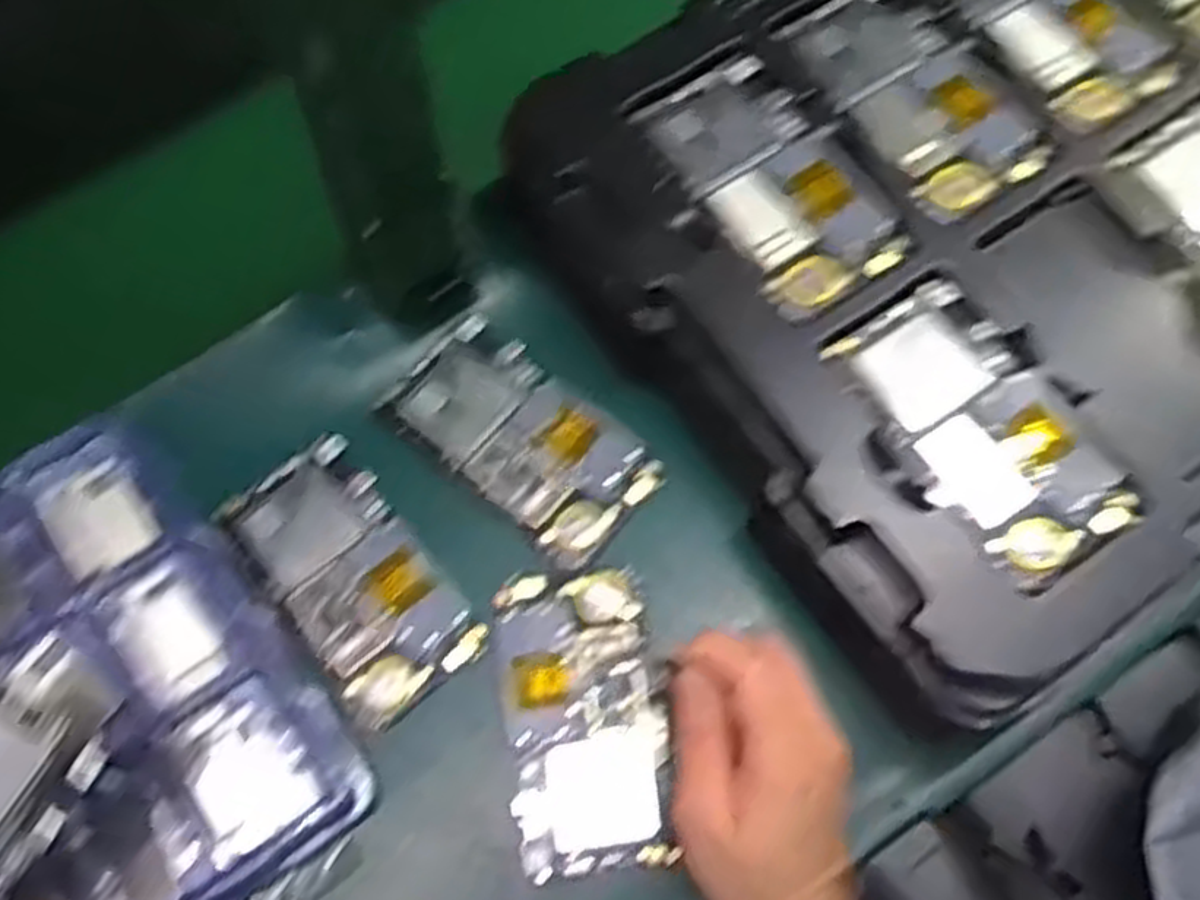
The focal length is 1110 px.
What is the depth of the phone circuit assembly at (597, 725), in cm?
48.1
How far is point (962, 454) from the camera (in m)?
0.45
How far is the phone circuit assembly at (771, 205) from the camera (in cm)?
49.0
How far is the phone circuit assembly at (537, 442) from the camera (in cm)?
52.0
